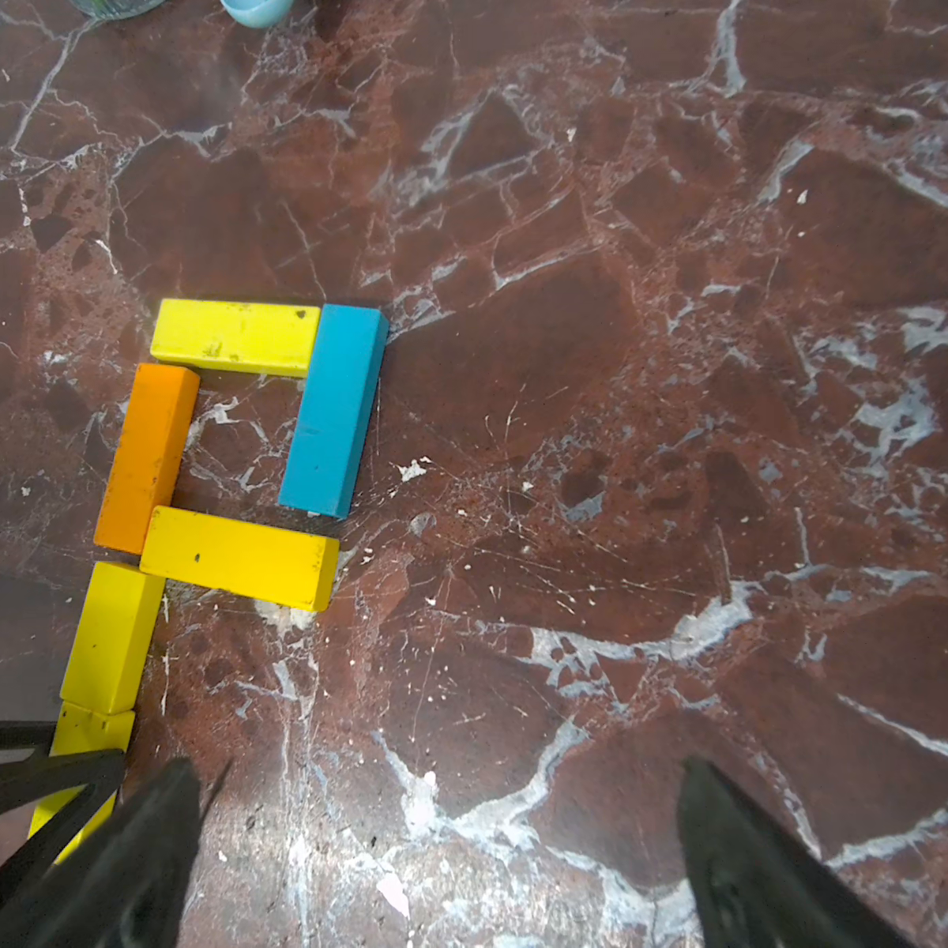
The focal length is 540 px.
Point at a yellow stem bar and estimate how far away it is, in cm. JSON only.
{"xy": [112, 637], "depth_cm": 24.6}
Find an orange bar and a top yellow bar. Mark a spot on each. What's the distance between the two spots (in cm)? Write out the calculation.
Orange bar: at (148, 454), depth: about 26.0 cm
Top yellow bar: at (235, 336), depth: about 26.0 cm
Gap in the image plane: about 6.8 cm
Depth gap = 26.0 - 26.0 = 0.0 cm
Total distance = sqrt(gap in the image plane^2 + depth gap^2) = sqrt(6.8^2 + 0.0^2) = 6.8 cm
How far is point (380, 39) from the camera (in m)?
0.288
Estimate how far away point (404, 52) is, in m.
0.283
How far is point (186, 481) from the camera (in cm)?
26.9
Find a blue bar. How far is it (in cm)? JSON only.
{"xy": [332, 410], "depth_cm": 24.1}
